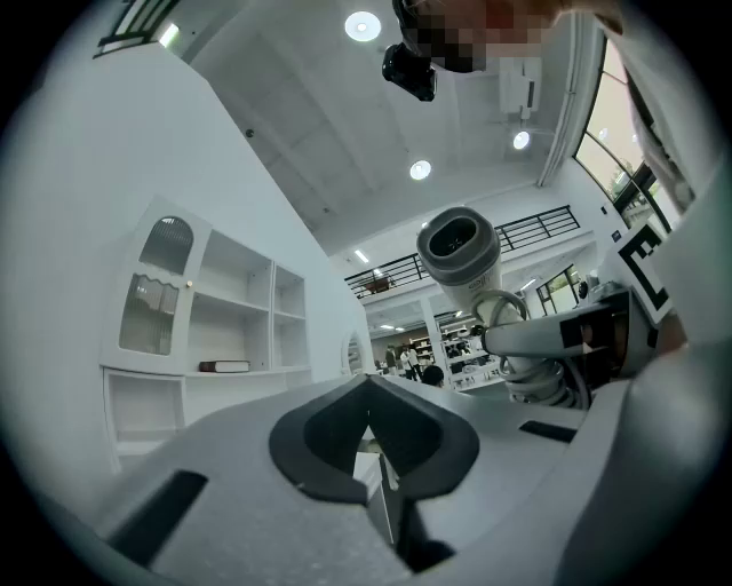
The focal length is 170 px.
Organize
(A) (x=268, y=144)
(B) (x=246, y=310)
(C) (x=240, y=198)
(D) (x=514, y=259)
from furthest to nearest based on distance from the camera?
(D) (x=514, y=259) → (A) (x=268, y=144) → (C) (x=240, y=198) → (B) (x=246, y=310)

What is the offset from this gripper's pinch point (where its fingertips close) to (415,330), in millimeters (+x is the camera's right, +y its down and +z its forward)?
(1786, 1322, 5994)

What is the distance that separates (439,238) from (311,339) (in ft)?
4.79

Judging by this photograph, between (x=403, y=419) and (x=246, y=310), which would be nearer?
(x=403, y=419)

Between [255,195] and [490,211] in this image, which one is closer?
[255,195]

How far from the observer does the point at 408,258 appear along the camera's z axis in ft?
15.05

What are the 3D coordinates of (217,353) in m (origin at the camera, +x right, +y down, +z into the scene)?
(-0.751, 0.306, 0.686)

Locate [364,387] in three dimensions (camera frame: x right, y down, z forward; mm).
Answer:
(-1, 57, 95)

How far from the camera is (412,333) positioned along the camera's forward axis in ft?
20.06

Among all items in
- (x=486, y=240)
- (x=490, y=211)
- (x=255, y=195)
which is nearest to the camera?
(x=486, y=240)

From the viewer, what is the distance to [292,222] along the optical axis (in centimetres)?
160.5

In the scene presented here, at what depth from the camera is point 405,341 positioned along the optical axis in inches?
240.86

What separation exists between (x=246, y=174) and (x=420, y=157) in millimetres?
4583

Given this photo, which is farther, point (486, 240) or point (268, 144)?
point (268, 144)

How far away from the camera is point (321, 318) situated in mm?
1650

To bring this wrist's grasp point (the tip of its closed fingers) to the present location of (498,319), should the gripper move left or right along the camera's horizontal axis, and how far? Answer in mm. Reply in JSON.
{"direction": "right", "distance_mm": 110}

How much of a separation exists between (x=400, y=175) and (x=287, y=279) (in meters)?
4.85

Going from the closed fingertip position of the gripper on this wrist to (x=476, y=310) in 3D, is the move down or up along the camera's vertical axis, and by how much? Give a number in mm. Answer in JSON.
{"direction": "up", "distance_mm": 35}

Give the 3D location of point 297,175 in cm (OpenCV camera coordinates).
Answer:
(-179.0, -305.4, 382.0)

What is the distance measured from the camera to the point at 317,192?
14.501 ft

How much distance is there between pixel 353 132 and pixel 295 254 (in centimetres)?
374.5

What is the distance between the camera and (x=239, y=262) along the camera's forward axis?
2.839ft

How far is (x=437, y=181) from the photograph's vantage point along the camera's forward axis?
4460mm

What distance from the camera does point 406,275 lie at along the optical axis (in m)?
4.47

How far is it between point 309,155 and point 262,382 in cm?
471.0

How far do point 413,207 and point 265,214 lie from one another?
4.43m

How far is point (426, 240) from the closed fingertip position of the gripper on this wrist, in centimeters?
11.4
